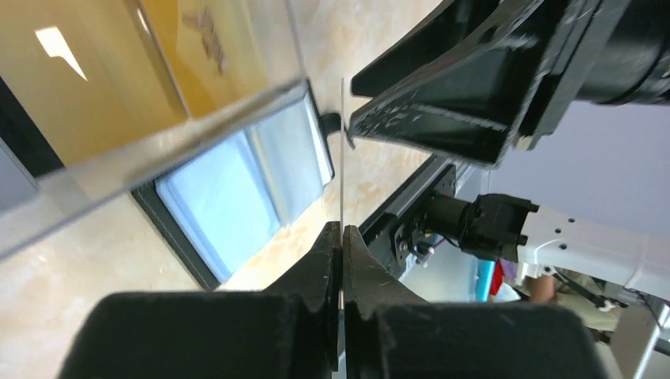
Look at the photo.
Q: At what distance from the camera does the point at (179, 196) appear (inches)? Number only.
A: 8.4
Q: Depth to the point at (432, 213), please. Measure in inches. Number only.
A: 20.0
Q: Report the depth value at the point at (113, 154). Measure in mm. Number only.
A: 186
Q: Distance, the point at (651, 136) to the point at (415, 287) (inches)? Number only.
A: 18.5
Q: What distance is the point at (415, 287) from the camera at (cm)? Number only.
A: 59.7
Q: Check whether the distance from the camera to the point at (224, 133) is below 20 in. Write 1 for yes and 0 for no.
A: 1
